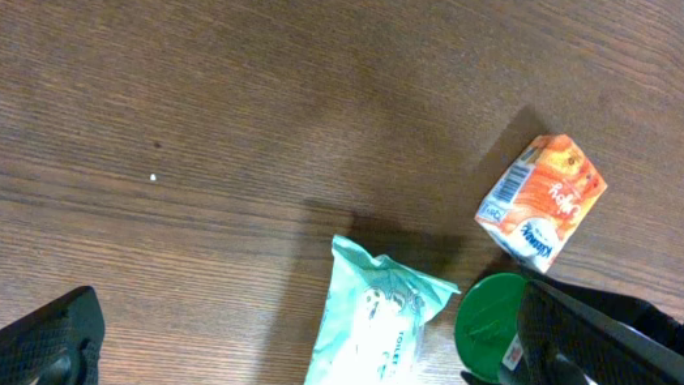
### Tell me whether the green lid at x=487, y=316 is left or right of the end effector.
right

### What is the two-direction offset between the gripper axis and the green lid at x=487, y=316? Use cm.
10.7 to the right and 12.6 down

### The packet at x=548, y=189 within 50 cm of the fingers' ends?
Yes.

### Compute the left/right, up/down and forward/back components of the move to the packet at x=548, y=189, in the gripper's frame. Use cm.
14.6 to the right, 5.9 down and 15.4 forward

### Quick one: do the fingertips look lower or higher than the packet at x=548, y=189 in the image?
Lower.

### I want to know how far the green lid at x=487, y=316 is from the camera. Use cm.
25.6

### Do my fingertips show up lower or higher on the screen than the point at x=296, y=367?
Higher.

